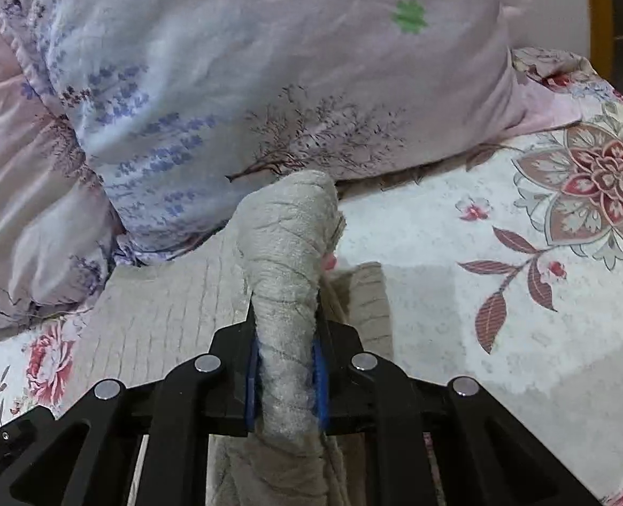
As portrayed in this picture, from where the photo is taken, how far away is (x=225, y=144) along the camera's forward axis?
224 mm

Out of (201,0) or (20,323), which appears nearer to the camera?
(201,0)

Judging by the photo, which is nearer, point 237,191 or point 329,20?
point 329,20

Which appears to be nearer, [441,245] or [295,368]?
[295,368]

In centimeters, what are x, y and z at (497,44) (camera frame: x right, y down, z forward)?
(15.0, -15.5, 18.7)

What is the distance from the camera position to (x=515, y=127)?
23.9 cm

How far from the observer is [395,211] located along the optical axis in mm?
247

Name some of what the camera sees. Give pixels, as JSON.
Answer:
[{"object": "beige garment", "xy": [287, 254]}]

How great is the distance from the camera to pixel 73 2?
5.89 inches

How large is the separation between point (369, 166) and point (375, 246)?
0.063 meters

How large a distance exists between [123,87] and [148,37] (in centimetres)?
4.5

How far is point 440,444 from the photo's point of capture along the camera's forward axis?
2.64 inches

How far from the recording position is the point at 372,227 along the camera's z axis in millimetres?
248

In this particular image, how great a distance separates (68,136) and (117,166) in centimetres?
8.8

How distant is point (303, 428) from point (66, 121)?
1.128 ft

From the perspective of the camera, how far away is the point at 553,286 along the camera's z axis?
0.547ft

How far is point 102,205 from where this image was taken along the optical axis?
0.289m

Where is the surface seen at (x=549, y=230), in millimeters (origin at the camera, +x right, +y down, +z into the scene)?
(168, -10, 188)
